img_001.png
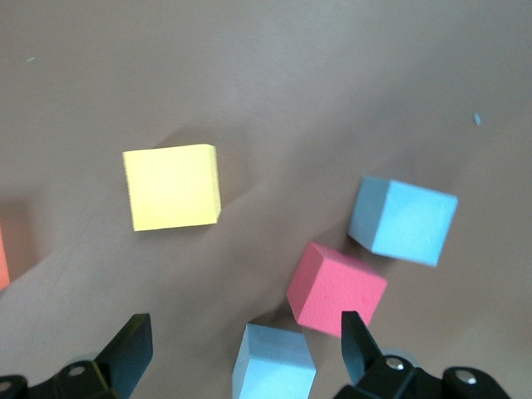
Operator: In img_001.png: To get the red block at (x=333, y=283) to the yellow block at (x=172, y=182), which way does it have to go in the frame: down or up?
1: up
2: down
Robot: 1
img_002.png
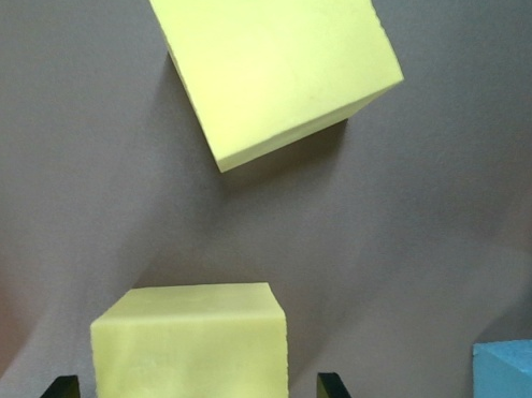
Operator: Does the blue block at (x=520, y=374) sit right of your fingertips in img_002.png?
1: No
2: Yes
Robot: 2
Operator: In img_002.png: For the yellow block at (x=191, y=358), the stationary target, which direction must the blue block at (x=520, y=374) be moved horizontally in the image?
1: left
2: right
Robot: 1
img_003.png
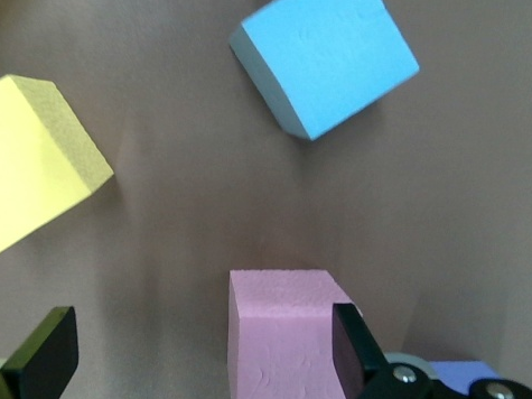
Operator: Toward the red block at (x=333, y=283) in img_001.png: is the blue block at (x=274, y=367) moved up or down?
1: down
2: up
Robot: 2
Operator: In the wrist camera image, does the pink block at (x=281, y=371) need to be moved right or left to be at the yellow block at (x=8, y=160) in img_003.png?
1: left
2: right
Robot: 1
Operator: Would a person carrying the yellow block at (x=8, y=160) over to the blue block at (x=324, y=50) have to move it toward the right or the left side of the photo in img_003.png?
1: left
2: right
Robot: 2
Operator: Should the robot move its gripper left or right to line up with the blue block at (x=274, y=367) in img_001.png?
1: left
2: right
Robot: 2
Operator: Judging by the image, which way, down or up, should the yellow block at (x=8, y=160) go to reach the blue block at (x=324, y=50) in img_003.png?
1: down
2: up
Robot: 2
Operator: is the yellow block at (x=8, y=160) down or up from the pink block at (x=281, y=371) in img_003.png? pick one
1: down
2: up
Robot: 2
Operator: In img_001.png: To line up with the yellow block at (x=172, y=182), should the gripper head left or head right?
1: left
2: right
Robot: 1
